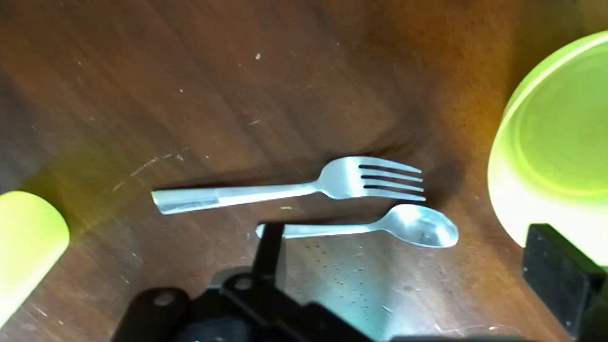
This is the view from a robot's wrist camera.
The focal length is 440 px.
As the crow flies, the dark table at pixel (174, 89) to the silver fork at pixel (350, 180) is 4.7 in.
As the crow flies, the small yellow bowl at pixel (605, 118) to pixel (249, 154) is 7.8 in.
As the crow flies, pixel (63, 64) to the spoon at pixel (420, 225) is 9.5 in.
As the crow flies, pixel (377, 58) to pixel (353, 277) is 6.2 in.
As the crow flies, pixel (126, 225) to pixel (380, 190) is 7.5 in.
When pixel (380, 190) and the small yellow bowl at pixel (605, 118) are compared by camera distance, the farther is pixel (380, 190).
